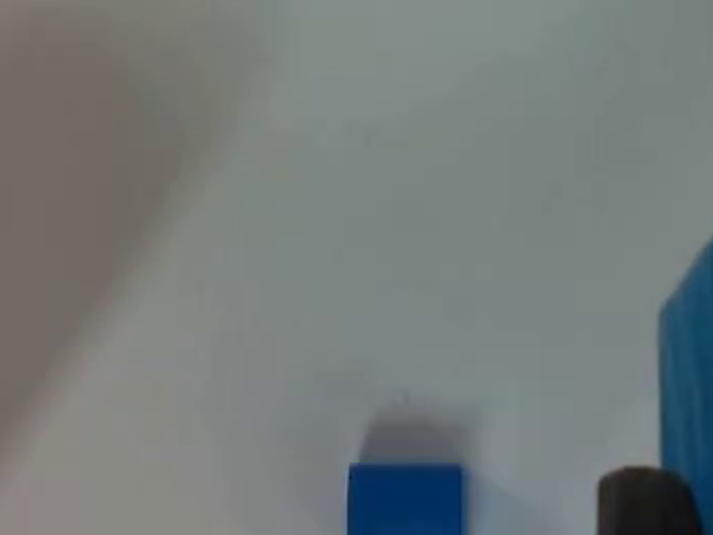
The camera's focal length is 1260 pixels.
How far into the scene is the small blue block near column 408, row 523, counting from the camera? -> From the viewpoint of this photo, the small blue block near column 408, row 523 is 31.3 cm away.
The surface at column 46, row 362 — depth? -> The surface at column 46, row 362 sits 35.9 cm from the camera.
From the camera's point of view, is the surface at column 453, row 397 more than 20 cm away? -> Yes.
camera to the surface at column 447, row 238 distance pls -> From where the picture was taken, the surface at column 447, row 238 is about 34.8 cm away.
